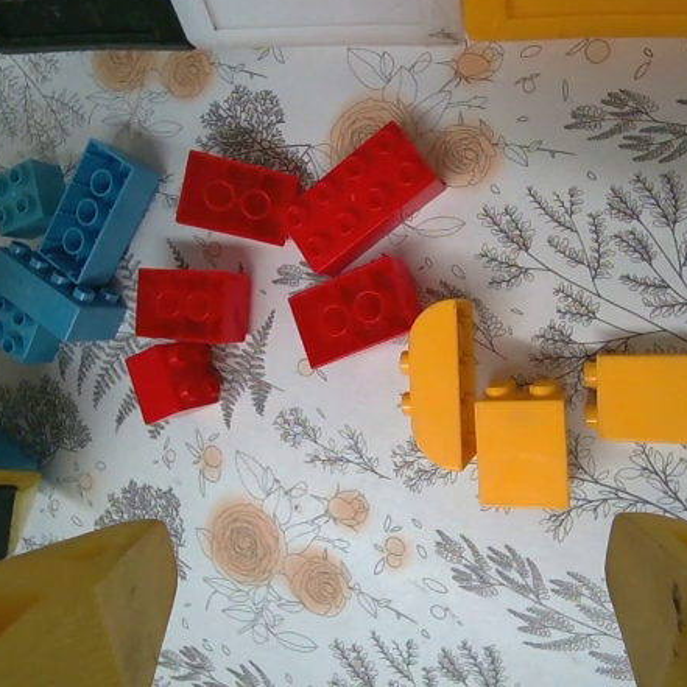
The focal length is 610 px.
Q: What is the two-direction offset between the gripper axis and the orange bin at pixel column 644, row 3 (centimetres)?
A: It's 8.6 cm to the right and 8.0 cm up in the gripper's frame.
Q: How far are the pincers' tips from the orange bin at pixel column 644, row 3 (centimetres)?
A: That's about 19.2 cm.
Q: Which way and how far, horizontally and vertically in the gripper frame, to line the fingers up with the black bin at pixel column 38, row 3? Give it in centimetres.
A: To center the black bin at pixel column 38, row 3 on the tool axis, the gripper moves 15.7 cm to the left and 8.3 cm up.
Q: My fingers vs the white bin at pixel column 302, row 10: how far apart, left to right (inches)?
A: I'd say 1.2 in to the left.
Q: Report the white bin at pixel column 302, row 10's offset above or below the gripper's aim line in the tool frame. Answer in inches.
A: In the gripper's frame, the vertical correction needed to align with the white bin at pixel column 302, row 10 is 3.1 in up.
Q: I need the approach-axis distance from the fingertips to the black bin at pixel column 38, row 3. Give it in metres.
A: 0.240 m or so.
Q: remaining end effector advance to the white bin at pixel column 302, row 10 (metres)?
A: Estimated 0.195 m.
